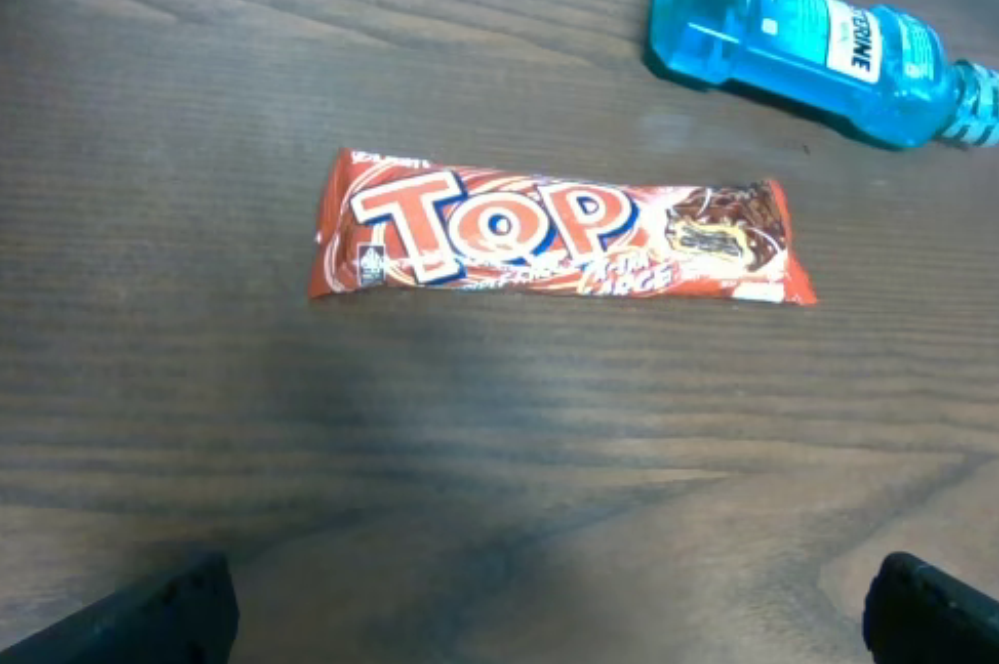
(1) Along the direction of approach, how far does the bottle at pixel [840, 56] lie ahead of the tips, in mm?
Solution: 233 mm ahead.
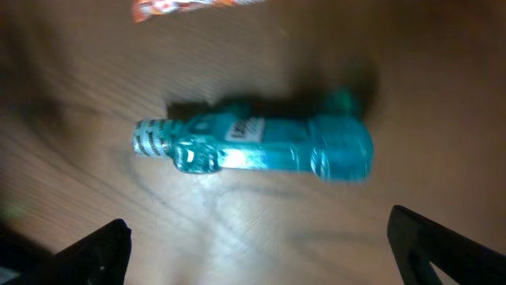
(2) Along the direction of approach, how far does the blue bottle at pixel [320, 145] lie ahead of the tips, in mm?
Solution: 77 mm ahead.
